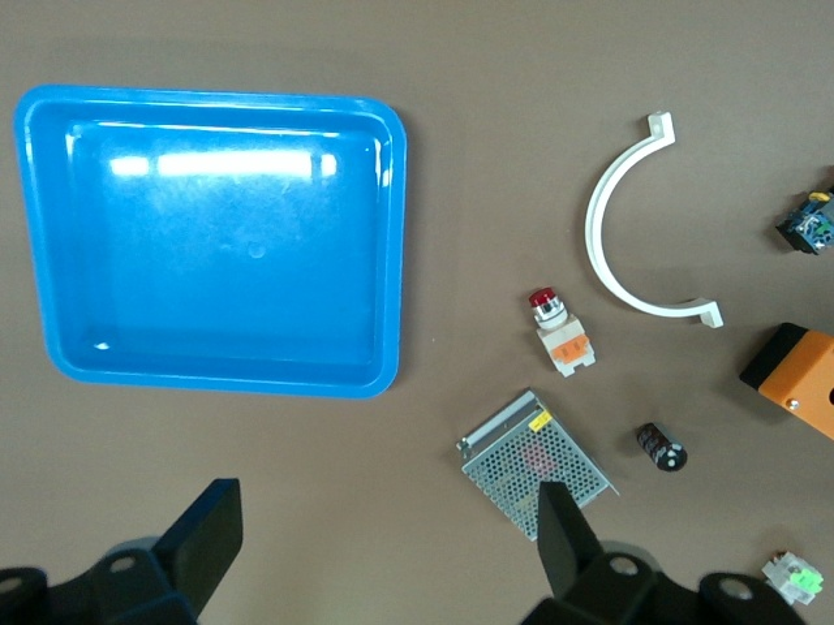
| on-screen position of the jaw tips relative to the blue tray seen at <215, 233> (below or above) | Below. |
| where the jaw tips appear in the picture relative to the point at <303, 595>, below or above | Above. |
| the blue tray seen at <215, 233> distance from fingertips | 38 centimeters. |
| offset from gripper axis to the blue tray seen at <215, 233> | Left 18 centimeters, then up 11 centimeters. |
